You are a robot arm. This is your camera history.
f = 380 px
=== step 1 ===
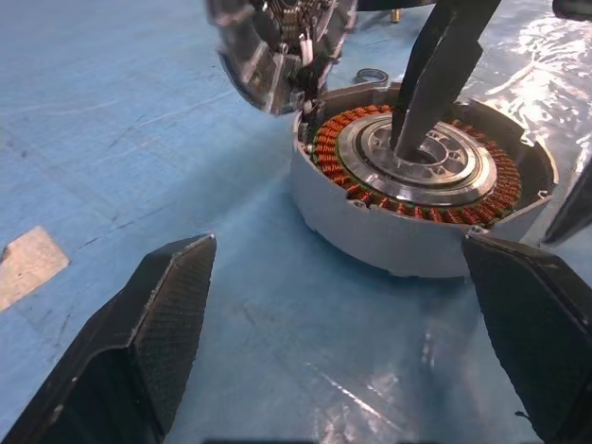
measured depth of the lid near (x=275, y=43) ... 11.1 centimeters
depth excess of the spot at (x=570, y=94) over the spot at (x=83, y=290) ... 10.3 centimeters
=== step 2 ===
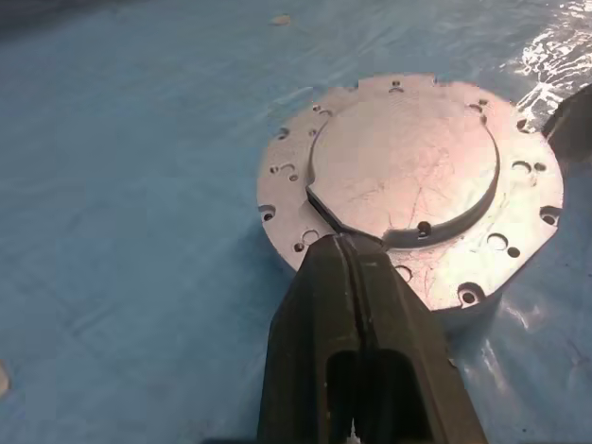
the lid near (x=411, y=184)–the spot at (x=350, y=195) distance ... 1.9 centimeters
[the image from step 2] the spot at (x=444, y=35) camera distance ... 29.0 centimeters
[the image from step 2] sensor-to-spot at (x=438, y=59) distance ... 26.3 centimeters
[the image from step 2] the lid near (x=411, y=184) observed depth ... 11.5 centimeters
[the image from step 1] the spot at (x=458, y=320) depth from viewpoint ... 12.0 centimeters
